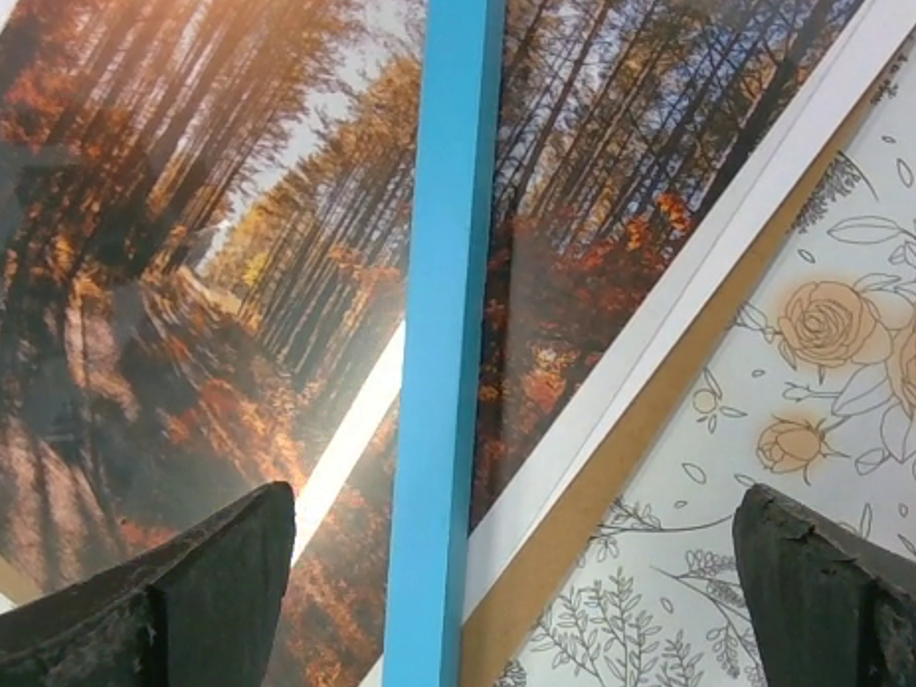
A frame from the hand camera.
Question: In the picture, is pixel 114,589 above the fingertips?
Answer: No.

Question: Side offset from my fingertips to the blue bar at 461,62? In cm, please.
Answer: For the blue bar at 461,62: 1.5 cm left.

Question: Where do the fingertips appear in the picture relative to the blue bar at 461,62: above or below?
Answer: In the picture, the fingertips are below the blue bar at 461,62.

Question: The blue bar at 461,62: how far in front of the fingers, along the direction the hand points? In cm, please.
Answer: 15.0 cm or so.

